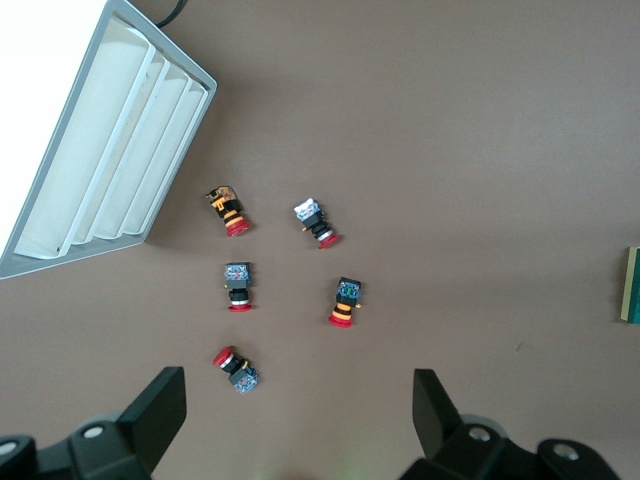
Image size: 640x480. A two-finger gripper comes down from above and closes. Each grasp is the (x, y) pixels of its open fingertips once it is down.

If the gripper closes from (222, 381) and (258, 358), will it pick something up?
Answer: Yes

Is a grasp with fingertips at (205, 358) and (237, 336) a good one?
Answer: No

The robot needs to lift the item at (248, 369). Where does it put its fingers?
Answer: [[226, 376], [251, 358]]

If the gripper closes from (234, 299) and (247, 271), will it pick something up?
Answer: No

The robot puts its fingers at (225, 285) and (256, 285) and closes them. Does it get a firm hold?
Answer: Yes

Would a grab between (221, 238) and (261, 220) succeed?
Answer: Yes

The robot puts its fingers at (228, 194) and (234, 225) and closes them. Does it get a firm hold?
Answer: No

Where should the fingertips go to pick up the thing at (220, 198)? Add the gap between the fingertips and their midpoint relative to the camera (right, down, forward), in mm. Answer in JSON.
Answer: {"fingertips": [[218, 217], [245, 202]], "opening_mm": 51, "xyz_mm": [-146, -54, 620]}

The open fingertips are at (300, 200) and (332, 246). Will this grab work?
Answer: Yes

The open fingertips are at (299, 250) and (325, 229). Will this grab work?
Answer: No

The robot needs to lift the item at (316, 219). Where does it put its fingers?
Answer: [[303, 232], [331, 214]]

